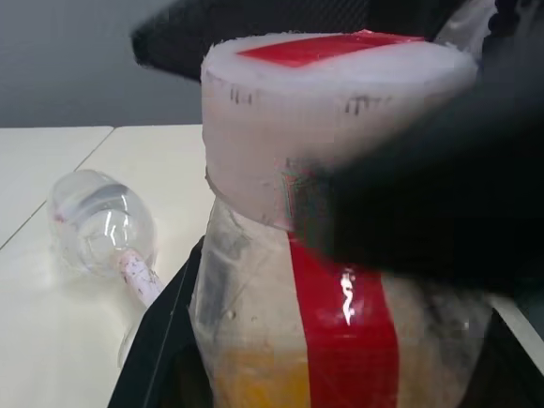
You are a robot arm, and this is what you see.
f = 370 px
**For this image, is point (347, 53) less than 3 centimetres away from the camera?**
Nope

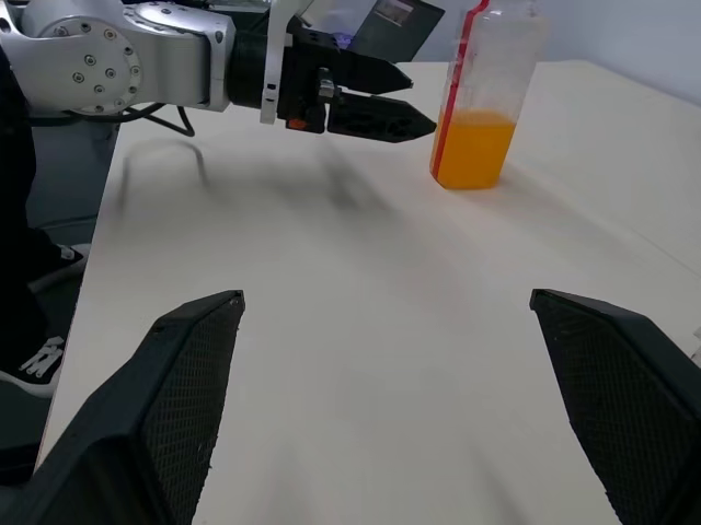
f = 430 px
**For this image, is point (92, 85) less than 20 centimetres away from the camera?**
Nope

